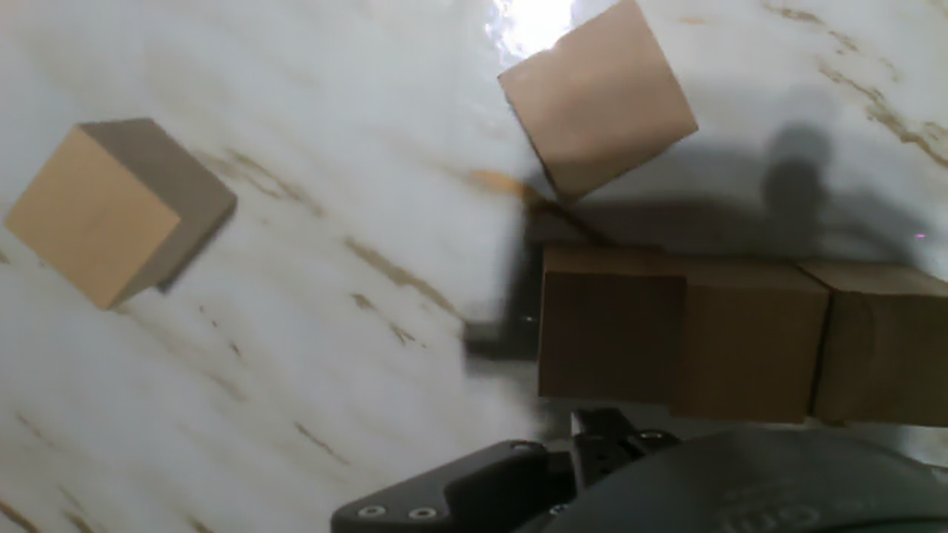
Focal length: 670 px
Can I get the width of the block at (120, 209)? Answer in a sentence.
For the block at (120, 209), the width is 7.8cm.
